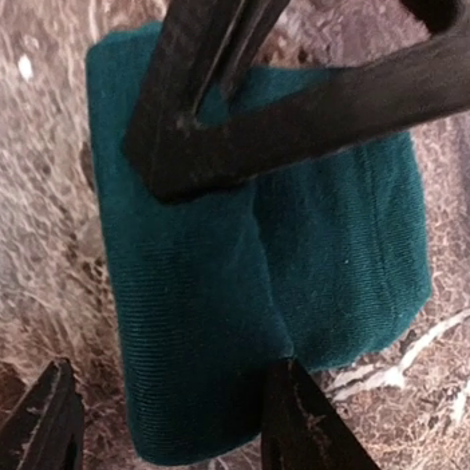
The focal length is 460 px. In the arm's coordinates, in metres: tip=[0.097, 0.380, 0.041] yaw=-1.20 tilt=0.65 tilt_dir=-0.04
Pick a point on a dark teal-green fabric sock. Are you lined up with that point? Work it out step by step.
Dark teal-green fabric sock: pixel (299, 264)
Going straight down, the gripper lands at: (163, 372)
Gap right in the image ≈ 0.040 m
Gap up in the image ≈ 0.019 m
Image right, in the arm's axes = (cos(yaw), sin(yaw)) = (cos(-1.20), sin(-1.20)) = (0.362, -0.932)
Image up, in the arm's axes = (-sin(yaw), cos(yaw)) = (0.932, 0.362)
Move = gap right · image right + gap up · image up = 0.040 · (0.362, -0.932) + 0.019 · (0.932, 0.362) = (0.032, -0.030) m
Goal = tip + move = (0.097, 0.380) + (0.032, -0.030) = (0.129, 0.350) m
Length of the move = √(0.032² + (-0.030)²) = 0.044 m
Lined up (within 0.02 m)? 0.044 ≥ 0.02, so no
